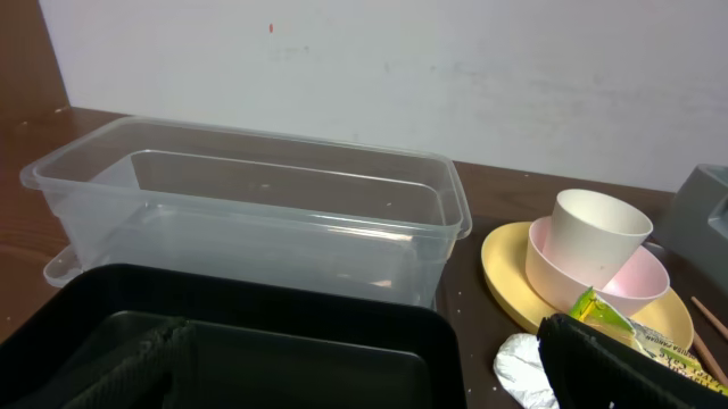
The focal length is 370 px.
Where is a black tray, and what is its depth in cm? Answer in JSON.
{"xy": [302, 348], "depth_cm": 27.4}
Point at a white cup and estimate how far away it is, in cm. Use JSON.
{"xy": [600, 233], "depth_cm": 29.7}
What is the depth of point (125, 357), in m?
0.070
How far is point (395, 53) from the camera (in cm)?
53.8
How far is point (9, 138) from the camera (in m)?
0.509
